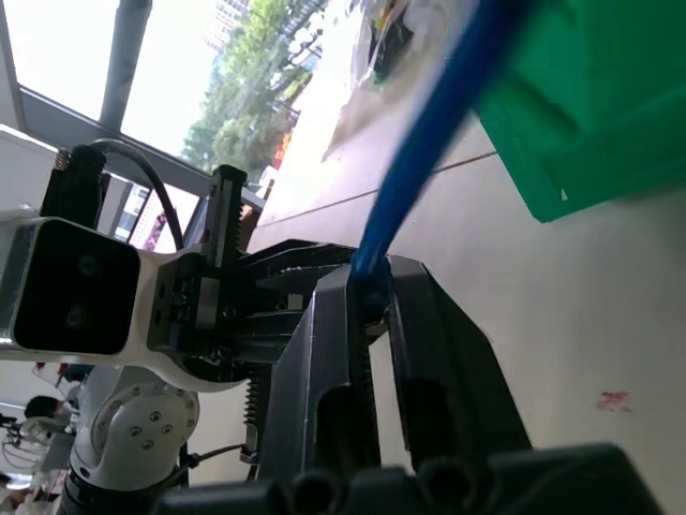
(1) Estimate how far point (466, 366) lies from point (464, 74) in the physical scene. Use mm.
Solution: That's roughly 45 mm.
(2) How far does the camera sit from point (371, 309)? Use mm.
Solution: Point (371, 309) sits about 90 mm away.
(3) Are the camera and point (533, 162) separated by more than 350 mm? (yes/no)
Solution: No.
